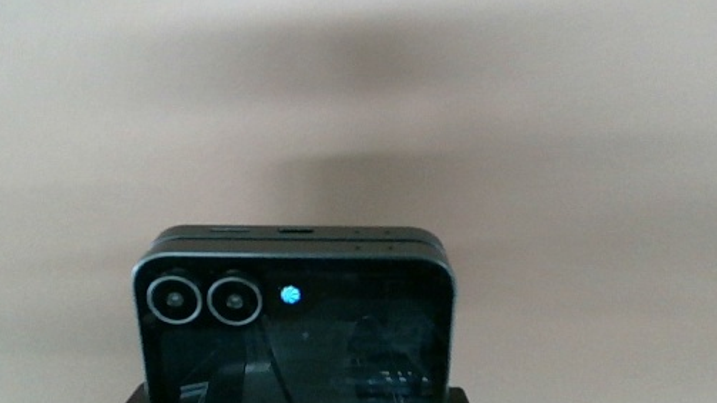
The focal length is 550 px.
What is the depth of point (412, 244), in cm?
12.4
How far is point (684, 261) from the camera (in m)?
0.241
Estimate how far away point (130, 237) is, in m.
0.245
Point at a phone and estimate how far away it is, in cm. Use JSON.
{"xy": [295, 341], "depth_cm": 12.4}
